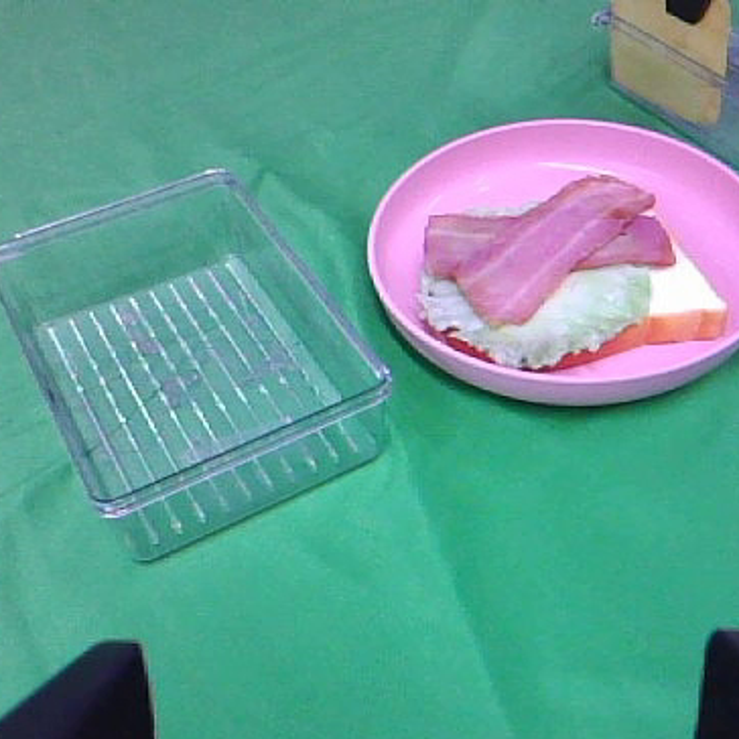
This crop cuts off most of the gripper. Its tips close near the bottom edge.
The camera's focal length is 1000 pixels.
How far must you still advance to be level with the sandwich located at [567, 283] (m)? approx. 0.390 m
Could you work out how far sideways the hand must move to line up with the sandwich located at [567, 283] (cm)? right: 7.9 cm
